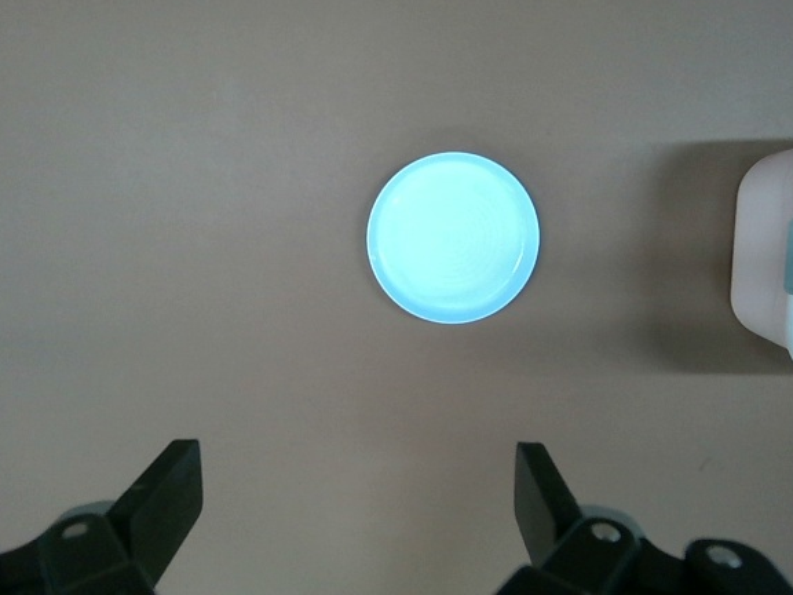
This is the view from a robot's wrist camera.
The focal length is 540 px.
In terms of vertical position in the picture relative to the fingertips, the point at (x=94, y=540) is further down.
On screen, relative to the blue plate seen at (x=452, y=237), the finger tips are lower.
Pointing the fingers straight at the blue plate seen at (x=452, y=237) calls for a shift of 7.7 centimetres right and 6.1 centimetres up.
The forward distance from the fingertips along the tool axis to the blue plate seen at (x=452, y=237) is 43.4 centimetres.
